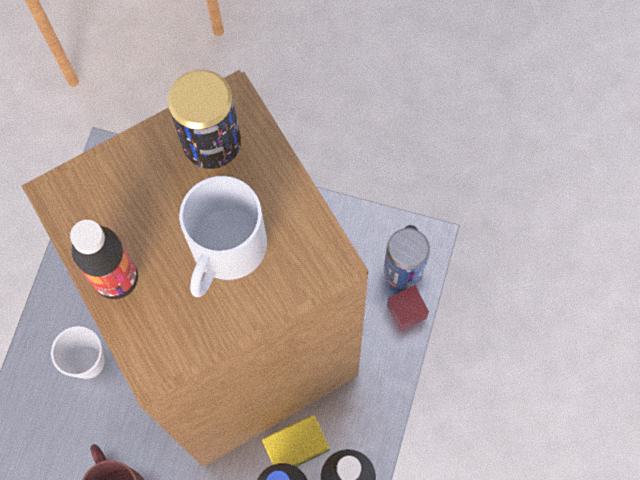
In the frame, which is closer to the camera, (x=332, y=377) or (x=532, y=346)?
(x=332, y=377)

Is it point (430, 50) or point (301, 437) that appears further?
point (430, 50)

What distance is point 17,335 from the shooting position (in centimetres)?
179.3

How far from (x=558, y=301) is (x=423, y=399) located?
1.277 ft

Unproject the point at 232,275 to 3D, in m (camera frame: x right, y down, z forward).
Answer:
(-0.093, 0.038, 1.199)

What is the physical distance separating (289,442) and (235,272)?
0.586 m

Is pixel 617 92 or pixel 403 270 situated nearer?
pixel 403 270

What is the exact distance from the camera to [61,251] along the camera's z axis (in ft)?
4.022

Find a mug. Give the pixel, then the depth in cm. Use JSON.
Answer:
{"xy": [222, 228], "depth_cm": 122.7}

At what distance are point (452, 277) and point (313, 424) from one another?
97.3 cm

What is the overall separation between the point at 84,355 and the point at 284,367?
50.0cm

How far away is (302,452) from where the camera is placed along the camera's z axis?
1.703 metres

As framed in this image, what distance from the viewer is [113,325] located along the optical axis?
120.0cm

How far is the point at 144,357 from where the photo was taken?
1189mm

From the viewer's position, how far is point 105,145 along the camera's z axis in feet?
4.141

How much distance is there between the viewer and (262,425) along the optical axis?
168.8 centimetres

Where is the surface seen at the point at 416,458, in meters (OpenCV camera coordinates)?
(0.213, 0.483, 2.490)

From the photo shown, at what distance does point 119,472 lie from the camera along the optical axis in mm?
1722

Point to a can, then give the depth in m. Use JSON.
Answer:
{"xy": [406, 258], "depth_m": 1.696}
